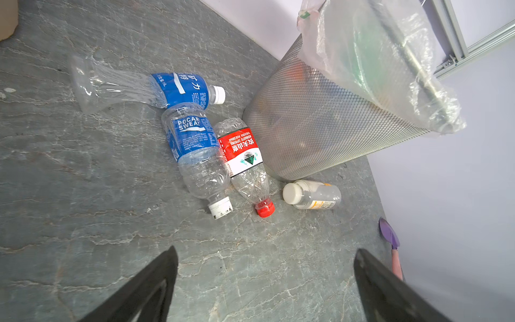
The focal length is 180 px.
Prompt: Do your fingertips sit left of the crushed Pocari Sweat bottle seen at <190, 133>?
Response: No.

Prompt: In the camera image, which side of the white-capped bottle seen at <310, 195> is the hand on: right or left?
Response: Left.

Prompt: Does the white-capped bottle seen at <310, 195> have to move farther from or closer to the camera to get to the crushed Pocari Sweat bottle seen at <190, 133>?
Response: Closer.

